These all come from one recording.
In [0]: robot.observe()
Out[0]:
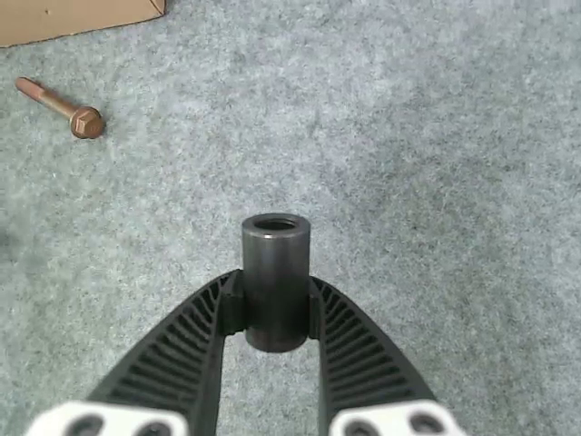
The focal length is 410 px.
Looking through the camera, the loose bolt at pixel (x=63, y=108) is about 10 in away.
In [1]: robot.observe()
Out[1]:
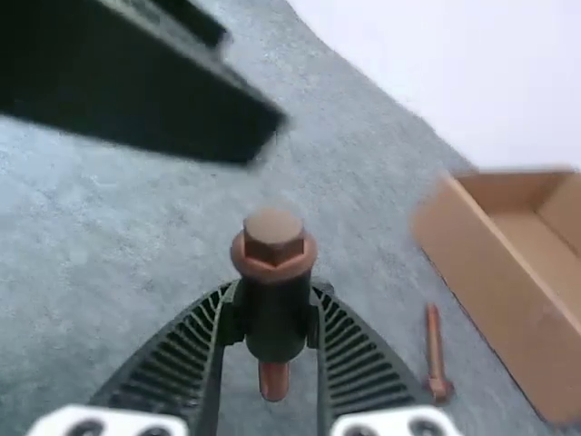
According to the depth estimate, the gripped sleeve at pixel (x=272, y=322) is 4 in from the camera.
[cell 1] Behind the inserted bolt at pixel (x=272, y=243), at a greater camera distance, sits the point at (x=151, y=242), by 7 in.
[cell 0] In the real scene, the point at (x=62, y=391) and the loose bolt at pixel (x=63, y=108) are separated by 7 in, point to point.
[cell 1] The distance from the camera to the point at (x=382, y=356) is 4 in.
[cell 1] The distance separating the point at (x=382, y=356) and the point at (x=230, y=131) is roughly 3 in.
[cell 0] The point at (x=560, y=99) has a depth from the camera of 9 in.
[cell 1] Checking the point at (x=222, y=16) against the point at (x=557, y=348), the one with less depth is the point at (x=557, y=348).
